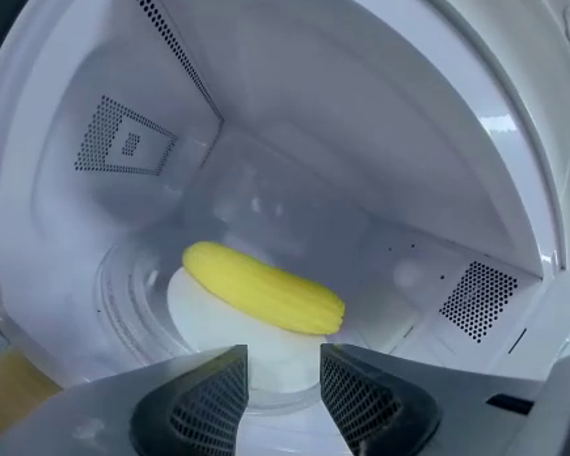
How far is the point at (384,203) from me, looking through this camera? About 25.2 cm
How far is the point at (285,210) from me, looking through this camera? About 30.3 cm
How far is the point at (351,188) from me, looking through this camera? About 27.3 cm
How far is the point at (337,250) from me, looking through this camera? About 32.3 cm
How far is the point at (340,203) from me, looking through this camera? About 31.3 cm
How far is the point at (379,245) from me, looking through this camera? About 29.1 cm
